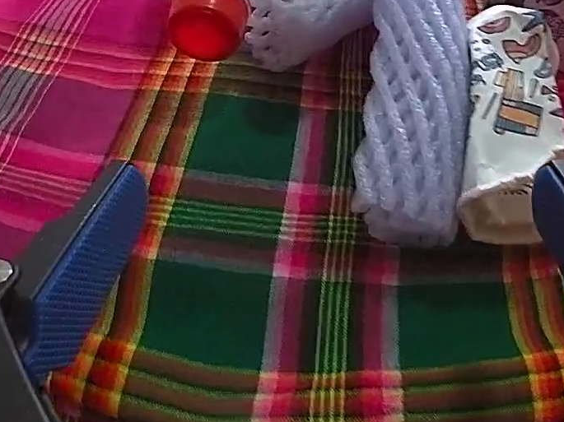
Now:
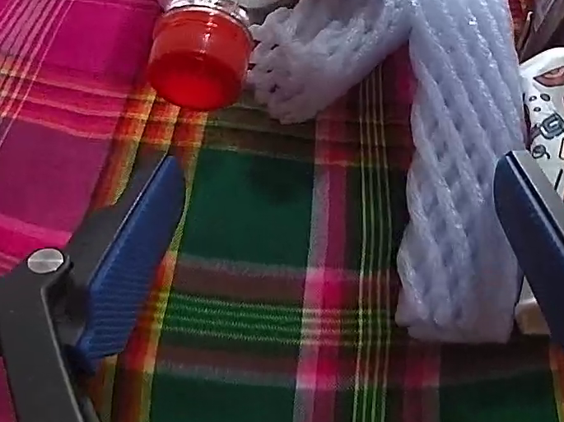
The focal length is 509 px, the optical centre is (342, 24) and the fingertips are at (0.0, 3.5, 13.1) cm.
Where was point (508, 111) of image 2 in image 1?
[449, 47]
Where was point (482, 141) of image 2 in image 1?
[426, 69]
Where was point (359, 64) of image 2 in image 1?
[332, 19]
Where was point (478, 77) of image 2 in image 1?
[424, 22]
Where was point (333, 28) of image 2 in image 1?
out of view
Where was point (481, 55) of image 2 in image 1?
[427, 6]
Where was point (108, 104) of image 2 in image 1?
[134, 64]
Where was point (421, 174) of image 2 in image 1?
[375, 96]
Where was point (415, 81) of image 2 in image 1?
[376, 31]
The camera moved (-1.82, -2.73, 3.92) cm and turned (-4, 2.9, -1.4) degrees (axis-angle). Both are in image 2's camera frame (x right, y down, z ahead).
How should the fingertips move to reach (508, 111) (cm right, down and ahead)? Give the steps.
Same point in image 1: (449, 47)
Lens distortion: small
Without the rotation = (449, 47) rotated by (4, -2.9, 1.4) degrees = (422, 14)
Parallax in y = 14 - 111 = -97 px
Pixels from centre = 14 - 24 = -10 px
Depth = (focal length · move down - pixels from centre · move ahead) / parallax = (509 · (-2.73) - (-10) · 3.92) / (-97) = (-1389.57 - (-39.2)) / (-97) = -1350.37 / (-97) = 13.9 cm
Right of the camera ≈ 4.8 cm
Down from the camera ≈ 2.5 cm
Offset = (right, down, depth) - fingertips = (4.8, 2.5, 13.9) - (0.0, 3.5, 13.1) = (4.8, -1.0, 0.8) cm
Between the fingers? maybe
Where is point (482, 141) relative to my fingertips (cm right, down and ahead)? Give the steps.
Same point in image 1: (426, 69)
Lens distortion: small
Without the rotation = (426, 69) rotated by (4, -2.9, 1.4) degrees = (399, 35)
Parallax in y = 35 - 141 = -106 px
Pixels from centre = 35 - 24 = 11 px
Depth = (focal length · move down - pixels from centre · move ahead) / parallax = (509 · (-2.73) - 11 · 3.92) / (-106) = (-1389.57 - 43.12) / (-106) = -1432.69 / (-106) = 13.5 cm
Right of the camera ≈ 3.9 cm
Down from the camera ≈ 3.3 cm
Offset = (right, down, depth) - fingertips = (3.9, 3.3, 13.5) - (0.0, 3.5, 13.1) = (3.9, -0.2, 0.4) cm
Between the fingers? maybe
